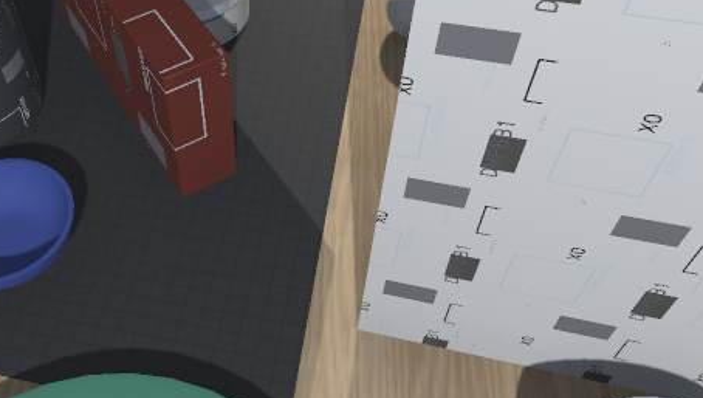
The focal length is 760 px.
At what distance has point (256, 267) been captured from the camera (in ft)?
1.359

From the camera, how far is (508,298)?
0.349 metres

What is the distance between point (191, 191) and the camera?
436 mm

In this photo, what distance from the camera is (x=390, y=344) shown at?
1.300 ft

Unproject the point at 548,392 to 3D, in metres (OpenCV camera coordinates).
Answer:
(0.093, 0.092, 0.389)

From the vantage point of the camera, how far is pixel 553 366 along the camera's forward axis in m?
0.390

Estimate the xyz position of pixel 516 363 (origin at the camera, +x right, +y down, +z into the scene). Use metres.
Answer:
(0.079, 0.080, 0.395)

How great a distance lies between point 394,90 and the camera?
503 millimetres

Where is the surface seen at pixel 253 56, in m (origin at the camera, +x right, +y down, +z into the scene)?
(-0.067, -0.098, 0.512)

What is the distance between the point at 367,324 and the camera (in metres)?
0.392

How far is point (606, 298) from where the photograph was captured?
0.335 m

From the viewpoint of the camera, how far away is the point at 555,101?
9.91 inches
